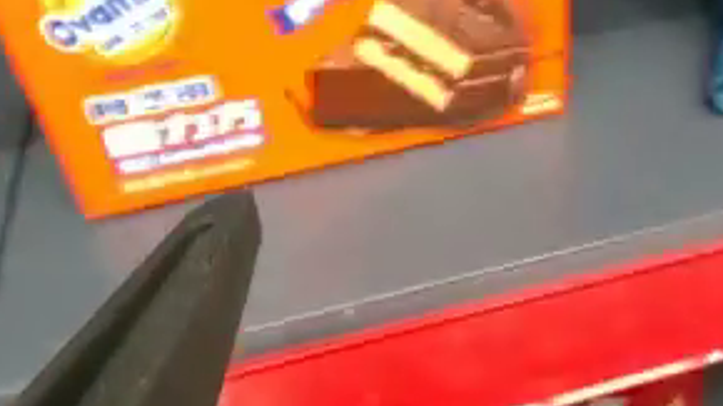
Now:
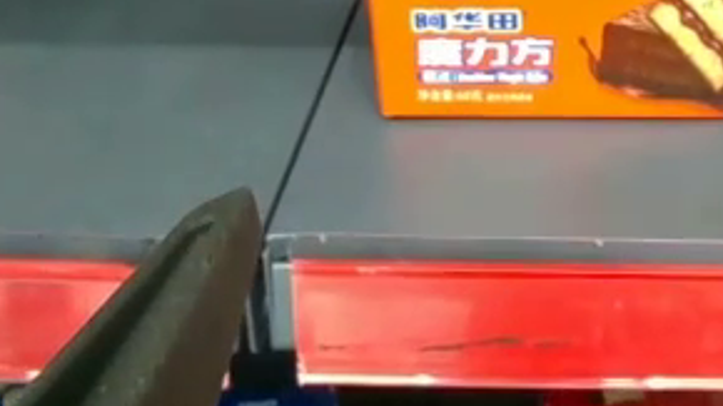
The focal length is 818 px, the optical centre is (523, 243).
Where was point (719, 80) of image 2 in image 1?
[440, 102]
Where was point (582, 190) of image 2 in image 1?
[325, 251]
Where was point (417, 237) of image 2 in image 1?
hidden
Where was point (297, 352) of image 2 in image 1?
out of view
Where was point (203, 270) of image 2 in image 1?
on the gripper
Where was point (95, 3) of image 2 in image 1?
out of view
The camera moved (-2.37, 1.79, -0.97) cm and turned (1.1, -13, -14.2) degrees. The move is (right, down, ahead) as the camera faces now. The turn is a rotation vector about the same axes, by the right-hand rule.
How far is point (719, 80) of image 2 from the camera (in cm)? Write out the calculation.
In image 1: (440, 102)
Lens distortion: small
Corrected for the turn = (440, 102) rotated by (-1.1, 13, 14.2) degrees = (660, 124)
Disparity in x = 660 - 719 = -59 px
Pixels from centre = 660 - 523 = 137 px
Depth = (focal length × move right - pixels from centre × move ahead) / disparity = (818 × (-2.37) - 137 × (-0.97)) / (-59) = (-1938.66 - (-132.89)) / (-59) = -1805.77 / (-59) = 30.6 cm
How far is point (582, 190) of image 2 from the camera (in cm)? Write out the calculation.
In image 1: (325, 251)
Lens distortion: small
Corrected for the turn = (325, 251) rotated by (-1.1, 13, 14.2) degrees = (515, 241)
Disparity in x = 515 - 582 = -67 px
Pixels from centre = 515 - 523 = -8 px
Depth = (focal length × move right - pixels from centre × move ahead) / disparity = (818 × (-2.37) - (-8) × (-0.97)) / (-67) = (-1938.66 - 7.76) / (-67) = -1946.42 / (-67) = 29.1 cm
